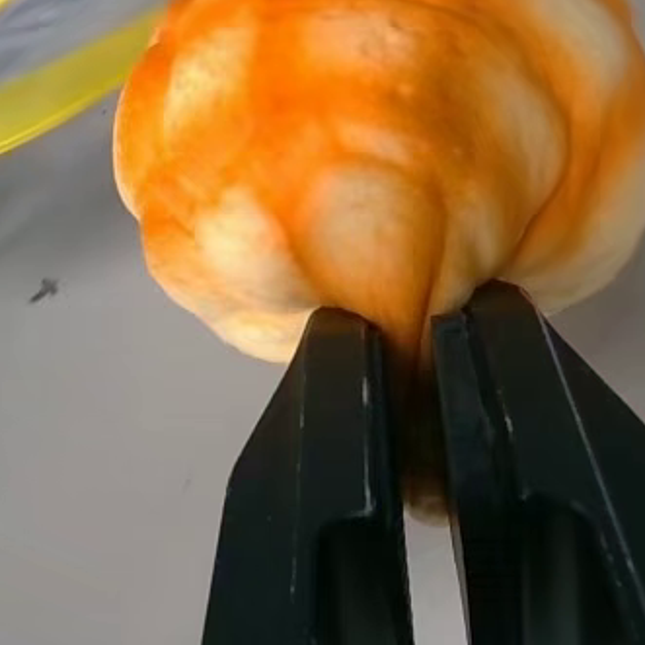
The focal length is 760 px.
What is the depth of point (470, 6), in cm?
8.4
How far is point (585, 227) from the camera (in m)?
0.094
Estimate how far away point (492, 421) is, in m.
0.067
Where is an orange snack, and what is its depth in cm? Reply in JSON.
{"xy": [400, 108], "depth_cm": 7.7}
